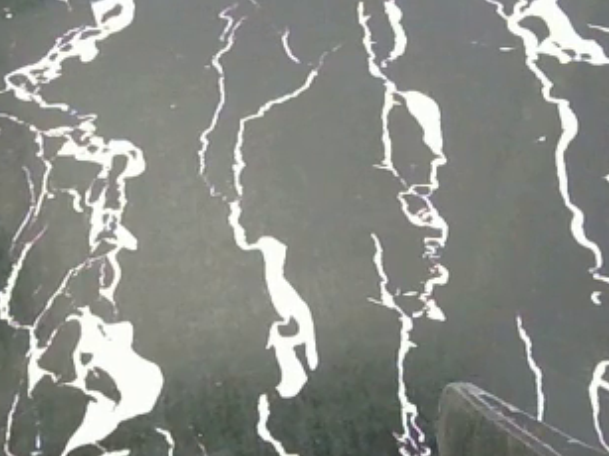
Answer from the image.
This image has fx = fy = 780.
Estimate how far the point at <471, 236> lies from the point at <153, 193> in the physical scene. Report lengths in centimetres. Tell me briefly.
Looks like 10.1cm.
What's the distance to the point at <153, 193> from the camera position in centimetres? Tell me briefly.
The camera is 25.3cm from the point at <153, 193>.
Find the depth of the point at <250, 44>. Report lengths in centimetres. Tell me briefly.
I'd say 28.6cm.
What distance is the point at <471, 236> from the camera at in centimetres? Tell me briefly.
Around 24.2cm.
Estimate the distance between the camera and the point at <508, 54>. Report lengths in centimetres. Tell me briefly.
Roughly 27.9cm from the viewpoint.
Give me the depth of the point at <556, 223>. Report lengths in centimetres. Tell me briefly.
Maybe 24.4cm.
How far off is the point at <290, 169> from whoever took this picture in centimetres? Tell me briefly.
25.7cm or so.
